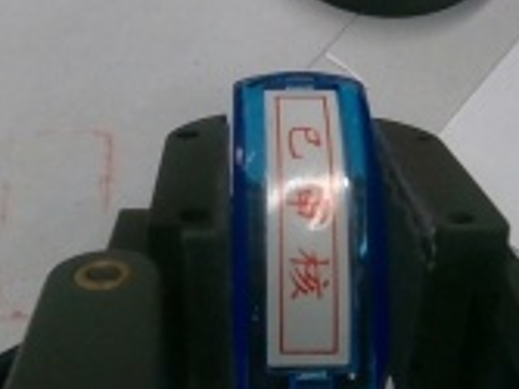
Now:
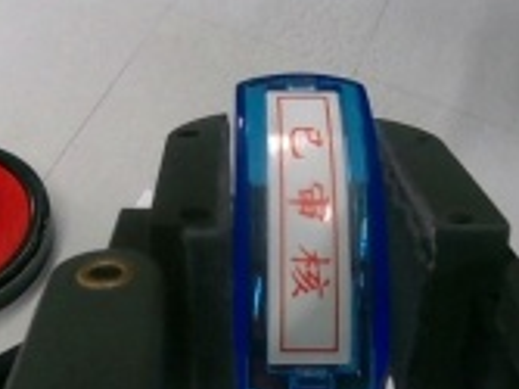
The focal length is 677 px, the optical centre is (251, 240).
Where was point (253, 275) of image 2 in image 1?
moved
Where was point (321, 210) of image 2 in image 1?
moved
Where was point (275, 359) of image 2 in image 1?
moved
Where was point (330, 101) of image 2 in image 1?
moved
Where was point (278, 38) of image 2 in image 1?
out of view
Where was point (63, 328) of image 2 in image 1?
on the gripper
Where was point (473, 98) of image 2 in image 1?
out of view
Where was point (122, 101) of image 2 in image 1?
out of view
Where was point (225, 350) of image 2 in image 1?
on the gripper
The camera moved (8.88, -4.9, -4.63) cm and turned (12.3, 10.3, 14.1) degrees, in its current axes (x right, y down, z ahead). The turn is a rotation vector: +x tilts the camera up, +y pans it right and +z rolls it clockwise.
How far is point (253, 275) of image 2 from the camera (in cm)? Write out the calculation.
Same point in image 1: it moved, so can't triangulate
Depth ≈ 10.0 cm
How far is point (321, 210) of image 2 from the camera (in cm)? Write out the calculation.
Same point in image 1: it moved, so can't triangulate
Depth ≈ 10.1 cm
